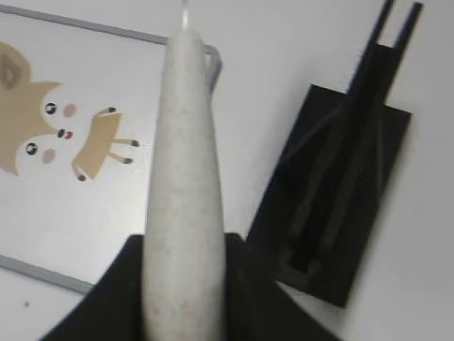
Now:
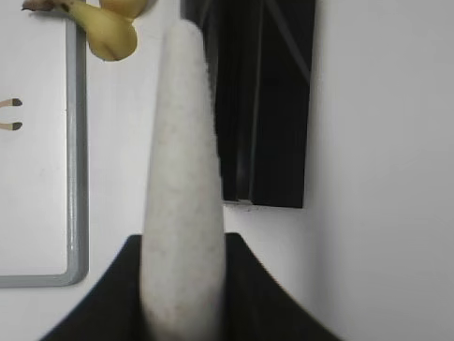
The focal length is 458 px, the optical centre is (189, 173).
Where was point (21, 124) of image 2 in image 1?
[132, 160]
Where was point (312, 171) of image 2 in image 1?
[362, 282]
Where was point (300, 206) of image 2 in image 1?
[342, 306]
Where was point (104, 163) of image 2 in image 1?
hidden
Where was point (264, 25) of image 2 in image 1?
[372, 141]
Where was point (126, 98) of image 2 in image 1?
[222, 169]
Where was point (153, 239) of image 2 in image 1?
moved
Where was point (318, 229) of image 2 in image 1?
[355, 335]
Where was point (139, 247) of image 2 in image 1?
on the gripper
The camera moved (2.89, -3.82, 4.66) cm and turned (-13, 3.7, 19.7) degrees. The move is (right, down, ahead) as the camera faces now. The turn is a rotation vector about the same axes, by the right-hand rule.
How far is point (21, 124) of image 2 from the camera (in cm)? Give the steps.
In image 1: (132, 160)
Lens distortion: small
Corrected for the turn = (132, 160) rotated by (13, -3.7, -19.7) degrees = (81, 81)
Parallax in x = 81 - 21 = 60 px
Pixels from centre = 81 - 189 = -108 px
Depth = (focal length * move right - pixels from centre * move ahead) / parallax = (458 * 2.89 - (-108) * 4.66) / 60 = (1323.62 - (-503.28)) / 60 = 1826.9 / 60 = 30.4 cm
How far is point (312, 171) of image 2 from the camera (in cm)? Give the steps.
In image 1: (362, 282)
Lens distortion: small
Corrected for the turn = (362, 282) rotated by (13, -3.7, -19.7) degrees = (335, 120)
Parallax in y = 120 - 171 = -51 px
Pixels from centre = 120 - 173 = -53 px
Depth = (focal length * move down - pixels from centre * move ahead) / parallax = (458 * (-3.82) - (-53) * 4.66) / (-51) = (-1749.56 - (-246.98)) / (-51) = -1502.58 / (-51) = 29.5 cm
